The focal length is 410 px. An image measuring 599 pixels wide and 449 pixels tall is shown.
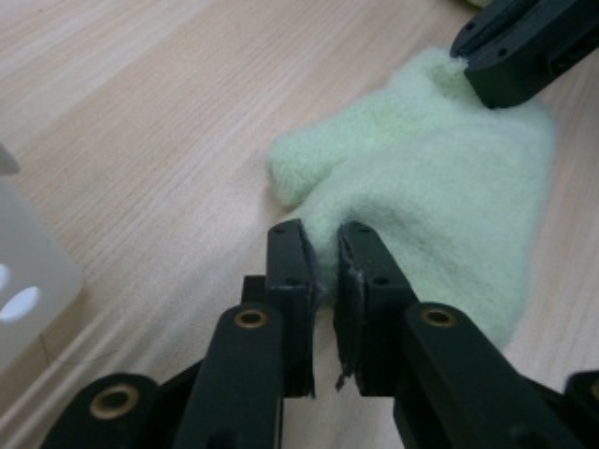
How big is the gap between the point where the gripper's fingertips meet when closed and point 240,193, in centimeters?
3.6

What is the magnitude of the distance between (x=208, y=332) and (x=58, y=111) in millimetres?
93

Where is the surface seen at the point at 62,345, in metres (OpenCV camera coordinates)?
(-0.062, 0.032, 0.104)

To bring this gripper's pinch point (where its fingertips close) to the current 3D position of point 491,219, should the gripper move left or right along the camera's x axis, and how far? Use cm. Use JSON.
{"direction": "right", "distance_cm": 4.1}

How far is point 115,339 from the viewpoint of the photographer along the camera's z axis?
0.351 feet

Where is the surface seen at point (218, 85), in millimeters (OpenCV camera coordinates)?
(-30, -52, 151)

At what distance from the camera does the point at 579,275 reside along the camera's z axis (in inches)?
5.33

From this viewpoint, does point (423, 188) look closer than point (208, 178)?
Yes

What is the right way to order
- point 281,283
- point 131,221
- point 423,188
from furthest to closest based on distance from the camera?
1. point 131,221
2. point 423,188
3. point 281,283

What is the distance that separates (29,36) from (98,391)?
0.495 feet

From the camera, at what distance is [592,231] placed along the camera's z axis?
0.472 ft

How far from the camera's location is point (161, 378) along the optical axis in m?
0.10

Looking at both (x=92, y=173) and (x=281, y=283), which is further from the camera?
(x=92, y=173)

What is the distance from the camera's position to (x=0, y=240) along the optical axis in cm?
7.0

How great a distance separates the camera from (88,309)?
0.11 meters

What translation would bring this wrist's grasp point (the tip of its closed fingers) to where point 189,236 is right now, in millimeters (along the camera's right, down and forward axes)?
(-39, -4, 9)

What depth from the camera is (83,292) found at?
0.364 ft

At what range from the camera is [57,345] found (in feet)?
0.34

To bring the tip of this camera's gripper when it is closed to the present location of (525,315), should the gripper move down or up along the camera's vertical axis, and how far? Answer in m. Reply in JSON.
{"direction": "down", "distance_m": 0.020}

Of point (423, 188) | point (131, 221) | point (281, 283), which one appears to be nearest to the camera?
point (281, 283)

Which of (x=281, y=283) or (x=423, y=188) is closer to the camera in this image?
(x=281, y=283)

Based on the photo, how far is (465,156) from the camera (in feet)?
0.34

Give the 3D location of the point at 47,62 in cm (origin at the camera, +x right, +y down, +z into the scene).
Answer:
(-9.2, -5.9, 14.4)

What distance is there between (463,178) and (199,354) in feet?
0.27

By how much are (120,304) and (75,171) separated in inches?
1.87

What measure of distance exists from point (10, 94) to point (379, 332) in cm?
14.5

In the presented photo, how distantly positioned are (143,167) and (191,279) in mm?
42
